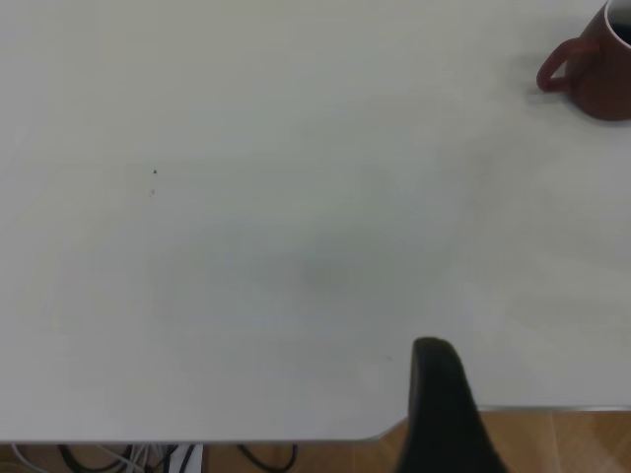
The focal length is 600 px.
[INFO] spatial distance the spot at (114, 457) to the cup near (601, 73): 1068 millimetres.
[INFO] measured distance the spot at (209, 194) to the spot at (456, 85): 262 millimetres.
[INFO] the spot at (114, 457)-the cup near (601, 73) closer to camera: The cup near (601, 73).
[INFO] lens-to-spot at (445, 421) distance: 92 millimetres.
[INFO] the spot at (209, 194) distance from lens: 538 millimetres.
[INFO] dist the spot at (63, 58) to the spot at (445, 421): 616 millimetres.
